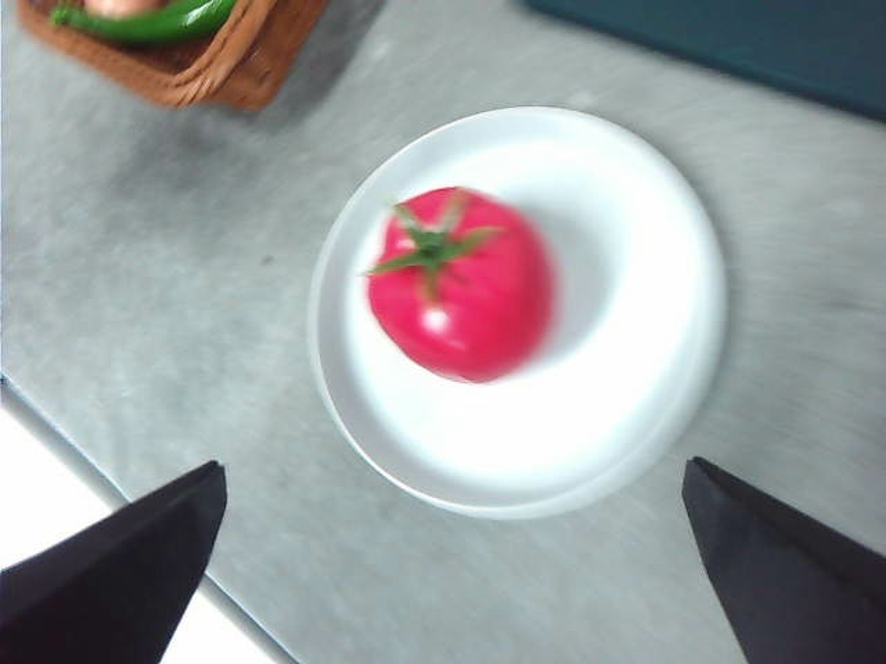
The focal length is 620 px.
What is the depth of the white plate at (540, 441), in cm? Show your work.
True size ~ 18.8 cm
Edge pixels: (309, 313), (723, 313)
Apparent size = 723 - 309 = 414 px
Distance from the camera = focal length * true size / apparent size = 620 * 18.8 / 414 = 28.2 cm
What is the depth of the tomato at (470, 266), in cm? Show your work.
True size ~ 7.1 cm
Edge pixels: (434, 371), (493, 200)
Apparent size = sqrt((493 - 434)**2 + (371 - 200)**2) = 181 px
Distance from the camera = focal length * true size / apparent size = 620 * 7.1 / 181 = 24.3 cm
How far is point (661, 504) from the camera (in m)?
0.250
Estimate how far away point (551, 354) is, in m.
0.276
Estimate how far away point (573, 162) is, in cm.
28.9
